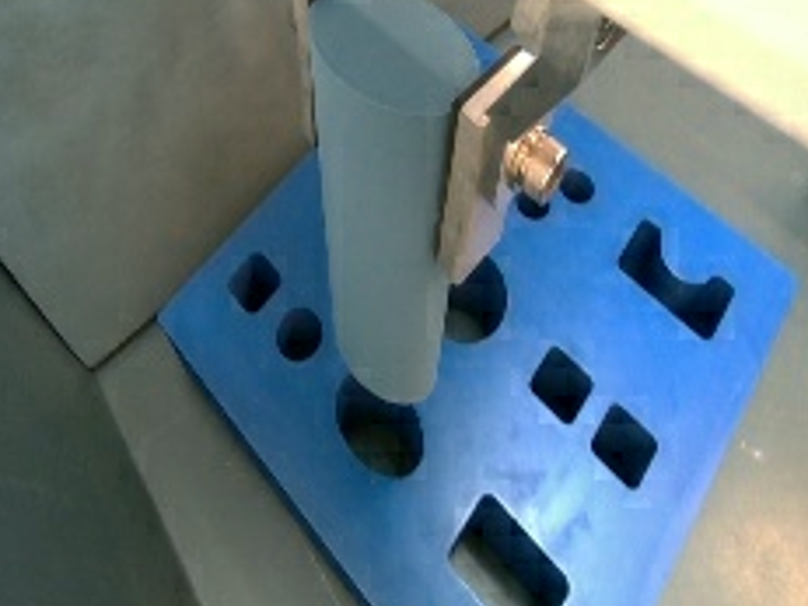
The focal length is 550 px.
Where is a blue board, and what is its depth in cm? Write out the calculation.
Location: (557, 467)
Opposite edges: (338, 561), (685, 195)
Size in the image = √((685 − 338)² + (561 − 195)²) = 504 px
True size ≈ 23.0 cm
Distance = focal length × true size / size in the image = 550 × 23.0 / 504 = 25.1 cm
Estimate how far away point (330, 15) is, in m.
0.130
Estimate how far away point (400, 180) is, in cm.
12.5
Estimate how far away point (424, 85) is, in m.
0.118
